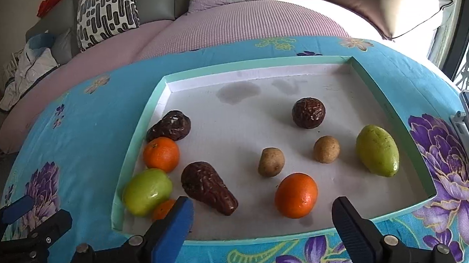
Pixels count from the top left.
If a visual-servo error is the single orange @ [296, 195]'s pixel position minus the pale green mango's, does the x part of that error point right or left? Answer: left
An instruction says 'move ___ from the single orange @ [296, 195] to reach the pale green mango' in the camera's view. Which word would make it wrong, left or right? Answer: left
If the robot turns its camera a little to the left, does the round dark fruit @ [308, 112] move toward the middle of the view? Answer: no
